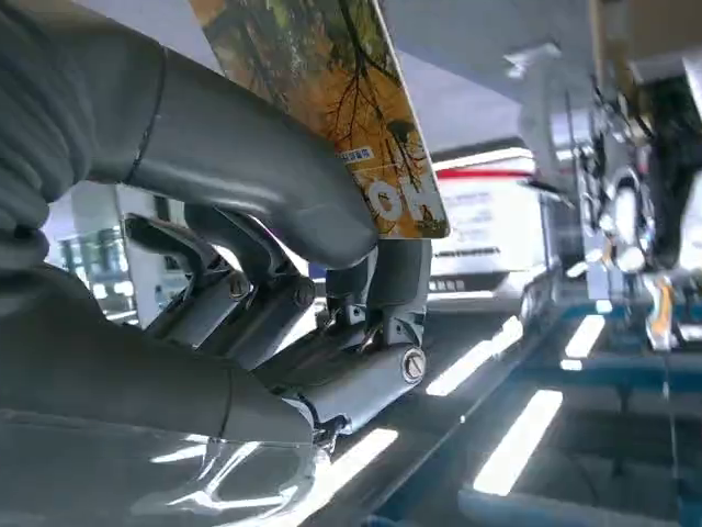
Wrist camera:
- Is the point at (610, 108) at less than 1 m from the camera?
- No
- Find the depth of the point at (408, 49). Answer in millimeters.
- Estimated at 3049 mm.
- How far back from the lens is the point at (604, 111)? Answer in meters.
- 1.808 m or so.
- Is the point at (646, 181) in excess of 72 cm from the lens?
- Yes
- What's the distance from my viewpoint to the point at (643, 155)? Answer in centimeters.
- The point at (643, 155) sits about 175.7 cm away.
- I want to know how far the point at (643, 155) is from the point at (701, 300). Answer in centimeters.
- They're about 63.9 cm apart.
